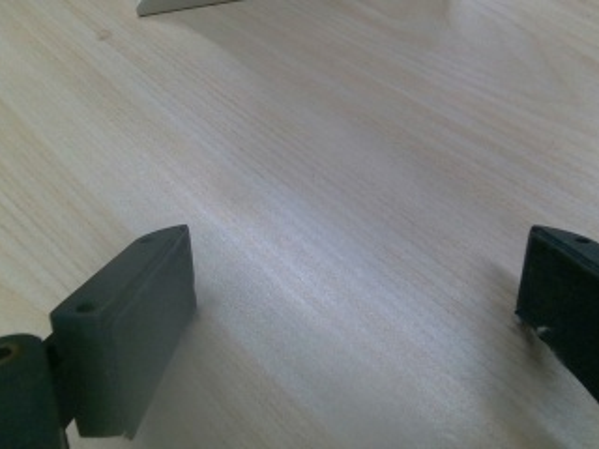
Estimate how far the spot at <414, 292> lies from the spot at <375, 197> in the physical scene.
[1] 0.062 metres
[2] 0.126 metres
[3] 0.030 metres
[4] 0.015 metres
[3]

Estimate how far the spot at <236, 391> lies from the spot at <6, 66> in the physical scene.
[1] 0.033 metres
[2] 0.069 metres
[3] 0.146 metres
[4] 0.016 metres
[3]

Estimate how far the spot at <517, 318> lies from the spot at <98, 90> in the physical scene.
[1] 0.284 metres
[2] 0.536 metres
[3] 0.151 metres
[3]

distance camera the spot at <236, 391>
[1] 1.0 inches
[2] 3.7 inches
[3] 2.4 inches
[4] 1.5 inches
[2]

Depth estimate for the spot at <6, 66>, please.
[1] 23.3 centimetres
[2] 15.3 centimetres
[2]

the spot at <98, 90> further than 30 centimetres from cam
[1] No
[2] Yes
[1]

